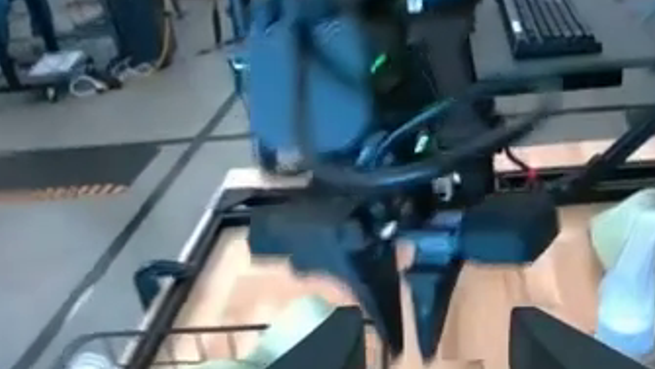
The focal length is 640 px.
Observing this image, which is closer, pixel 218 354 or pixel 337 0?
pixel 337 0

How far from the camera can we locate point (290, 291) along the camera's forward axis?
2.564 ft

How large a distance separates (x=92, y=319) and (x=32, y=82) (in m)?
2.67

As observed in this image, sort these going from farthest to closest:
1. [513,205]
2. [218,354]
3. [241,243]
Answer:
[241,243] → [218,354] → [513,205]

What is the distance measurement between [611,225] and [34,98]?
446.3cm

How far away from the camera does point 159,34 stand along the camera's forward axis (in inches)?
181.57

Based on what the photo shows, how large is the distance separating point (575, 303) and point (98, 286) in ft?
6.84

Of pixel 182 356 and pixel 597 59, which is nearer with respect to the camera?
pixel 182 356

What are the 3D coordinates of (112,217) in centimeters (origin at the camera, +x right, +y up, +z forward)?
(-93.9, -15.0, 286.7)

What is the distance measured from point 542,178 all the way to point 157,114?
3292mm

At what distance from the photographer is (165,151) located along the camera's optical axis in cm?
340.5

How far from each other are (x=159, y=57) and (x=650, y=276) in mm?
4650

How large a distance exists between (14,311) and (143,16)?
269.8 cm

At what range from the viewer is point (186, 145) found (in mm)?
3433

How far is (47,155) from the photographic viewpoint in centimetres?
359.6

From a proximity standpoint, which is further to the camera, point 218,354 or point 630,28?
point 630,28

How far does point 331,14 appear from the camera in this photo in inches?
10.83

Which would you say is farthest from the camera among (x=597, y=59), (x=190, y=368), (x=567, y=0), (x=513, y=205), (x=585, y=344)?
(x=567, y=0)

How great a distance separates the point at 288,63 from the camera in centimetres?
27.6

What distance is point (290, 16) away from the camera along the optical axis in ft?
0.90

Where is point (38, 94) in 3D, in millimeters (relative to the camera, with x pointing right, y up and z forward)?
(-1947, 602, 4492)

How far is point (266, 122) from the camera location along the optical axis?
28.5cm

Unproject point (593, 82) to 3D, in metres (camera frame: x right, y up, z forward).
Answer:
(0.488, 0.187, 1.135)
